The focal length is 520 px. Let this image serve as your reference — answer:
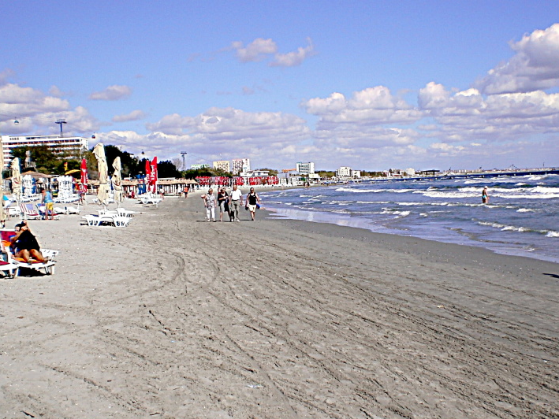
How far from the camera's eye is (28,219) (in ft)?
79.1

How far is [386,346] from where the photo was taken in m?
5.75

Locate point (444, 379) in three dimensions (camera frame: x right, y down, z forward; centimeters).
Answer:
(150, 154, 481)

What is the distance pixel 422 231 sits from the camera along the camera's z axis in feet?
63.5

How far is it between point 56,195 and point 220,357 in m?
39.1

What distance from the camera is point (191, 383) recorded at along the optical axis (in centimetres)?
469

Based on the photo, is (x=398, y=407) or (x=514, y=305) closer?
(x=398, y=407)

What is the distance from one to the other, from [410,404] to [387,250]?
32.4ft

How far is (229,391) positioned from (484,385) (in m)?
2.23

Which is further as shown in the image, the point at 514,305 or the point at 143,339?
the point at 514,305

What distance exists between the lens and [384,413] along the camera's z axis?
412 cm

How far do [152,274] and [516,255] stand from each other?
8815mm

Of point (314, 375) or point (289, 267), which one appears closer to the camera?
point (314, 375)

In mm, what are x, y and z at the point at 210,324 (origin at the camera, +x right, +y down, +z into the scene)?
(-858, 1432, 6630)

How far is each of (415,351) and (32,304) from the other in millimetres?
5319

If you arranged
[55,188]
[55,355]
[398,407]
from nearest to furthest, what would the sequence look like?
[398,407], [55,355], [55,188]

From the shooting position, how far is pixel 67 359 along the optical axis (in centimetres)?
527

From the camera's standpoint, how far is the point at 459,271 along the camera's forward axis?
10644 millimetres

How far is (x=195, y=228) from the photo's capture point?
20.9 meters

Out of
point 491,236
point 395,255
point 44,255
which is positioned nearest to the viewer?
point 44,255

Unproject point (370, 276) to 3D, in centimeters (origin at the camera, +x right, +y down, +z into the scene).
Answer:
(174, 129, 1006)

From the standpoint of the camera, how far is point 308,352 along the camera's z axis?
555 centimetres

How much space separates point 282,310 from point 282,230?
13331 mm
